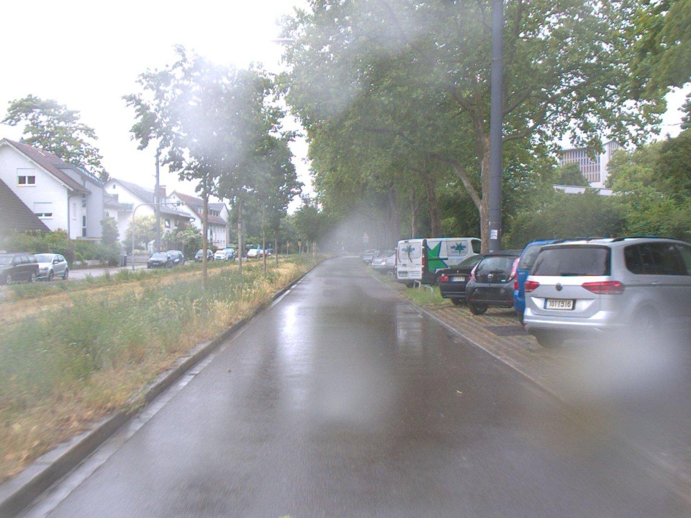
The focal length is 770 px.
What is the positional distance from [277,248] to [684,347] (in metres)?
28.3

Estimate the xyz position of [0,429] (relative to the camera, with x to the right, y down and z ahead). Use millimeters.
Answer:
(-2586, 1219, 5775)

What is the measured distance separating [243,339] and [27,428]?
733cm

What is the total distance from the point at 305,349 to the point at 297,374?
252 cm

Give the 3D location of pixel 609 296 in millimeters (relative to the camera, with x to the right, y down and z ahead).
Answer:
(3637, 489, 10634)

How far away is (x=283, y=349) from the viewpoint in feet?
39.2

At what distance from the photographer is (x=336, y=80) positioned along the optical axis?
93.4ft

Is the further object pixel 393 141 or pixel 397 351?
pixel 393 141

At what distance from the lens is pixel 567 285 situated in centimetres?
1102

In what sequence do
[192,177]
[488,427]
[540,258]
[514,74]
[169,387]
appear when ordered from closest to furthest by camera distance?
[488,427]
[169,387]
[540,258]
[192,177]
[514,74]

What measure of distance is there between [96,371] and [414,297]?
17716 mm

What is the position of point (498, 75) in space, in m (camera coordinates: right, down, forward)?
(5.20, -5.96, 26.10)

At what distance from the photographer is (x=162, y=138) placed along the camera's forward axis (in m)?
17.3

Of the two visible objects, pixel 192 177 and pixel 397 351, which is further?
pixel 192 177

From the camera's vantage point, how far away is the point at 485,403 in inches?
308

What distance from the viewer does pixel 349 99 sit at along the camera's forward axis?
30456mm

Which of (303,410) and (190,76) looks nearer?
(303,410)

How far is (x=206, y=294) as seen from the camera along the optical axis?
17.0 meters

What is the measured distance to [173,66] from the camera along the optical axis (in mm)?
17303

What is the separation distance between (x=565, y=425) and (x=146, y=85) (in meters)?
13.8

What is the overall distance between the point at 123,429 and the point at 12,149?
237 feet

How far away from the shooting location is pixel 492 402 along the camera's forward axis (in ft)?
26.2

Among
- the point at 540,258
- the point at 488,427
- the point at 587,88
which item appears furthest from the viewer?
the point at 587,88
